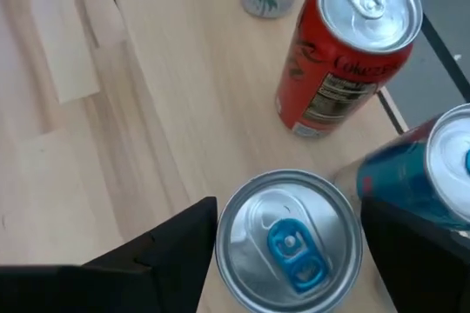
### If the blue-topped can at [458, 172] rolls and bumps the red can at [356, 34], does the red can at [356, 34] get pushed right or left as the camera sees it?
Left.

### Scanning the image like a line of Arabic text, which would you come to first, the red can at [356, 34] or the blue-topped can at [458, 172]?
The blue-topped can.

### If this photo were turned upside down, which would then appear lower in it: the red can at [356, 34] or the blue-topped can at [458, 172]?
The red can.

